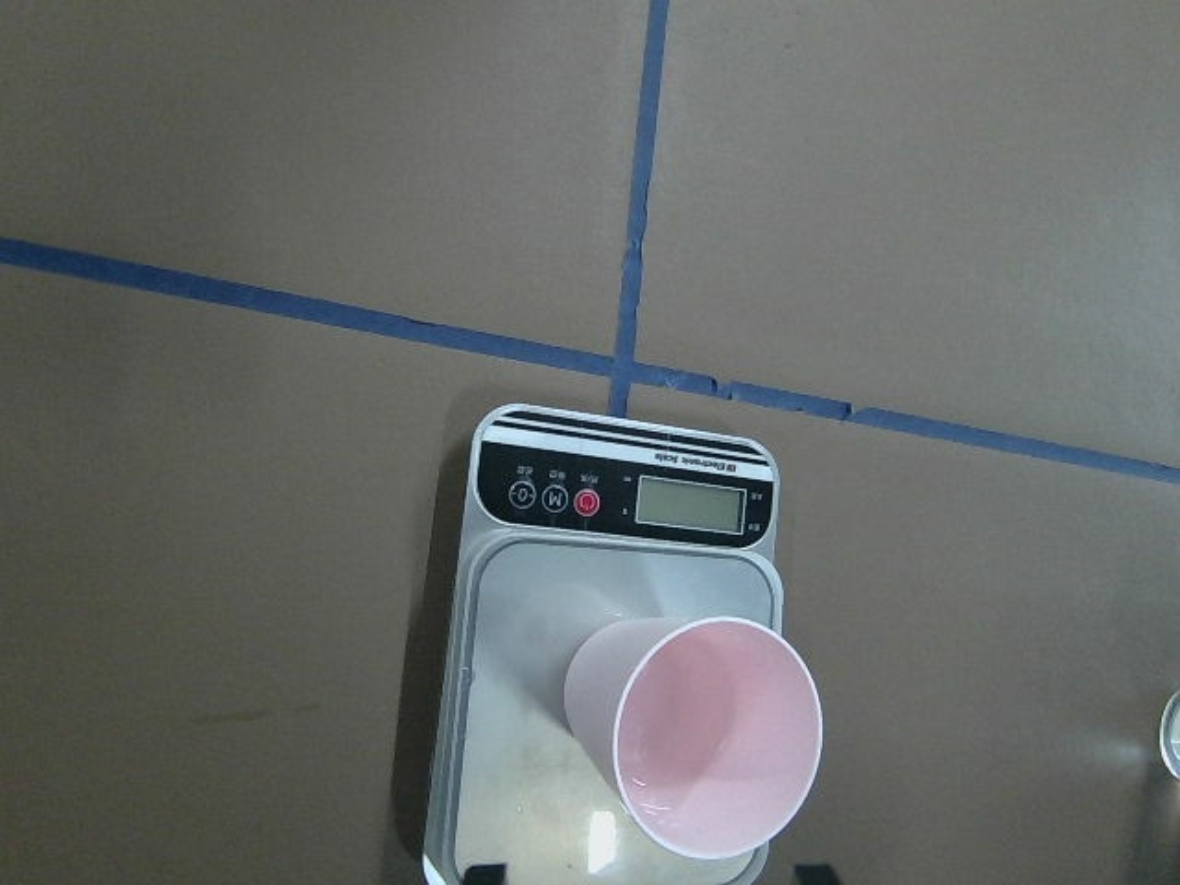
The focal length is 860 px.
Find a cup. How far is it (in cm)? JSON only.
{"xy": [694, 714], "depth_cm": 35.2}
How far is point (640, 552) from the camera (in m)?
0.370
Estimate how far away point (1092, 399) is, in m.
0.502
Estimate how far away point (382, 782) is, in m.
0.360
